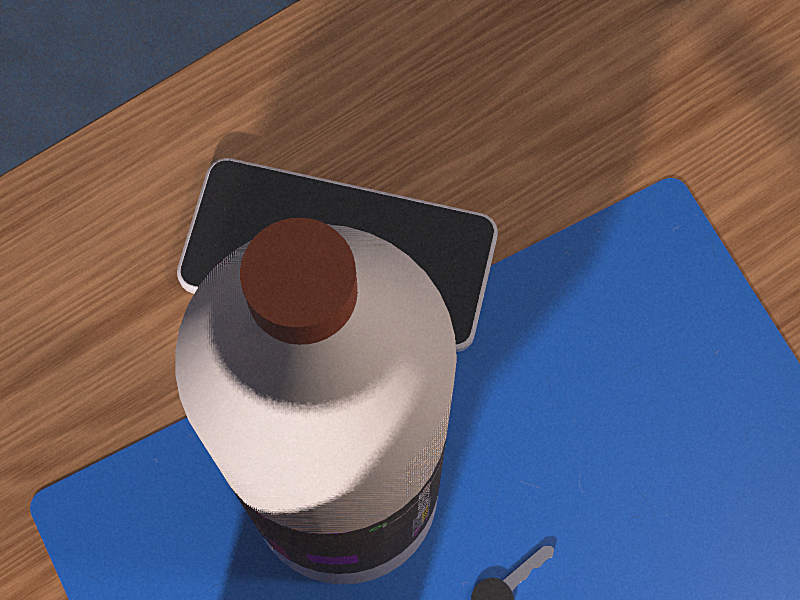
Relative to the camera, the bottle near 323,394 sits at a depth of 38.6 cm.
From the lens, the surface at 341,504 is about 43.6 cm away.
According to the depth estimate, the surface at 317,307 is 35.2 cm from the camera.
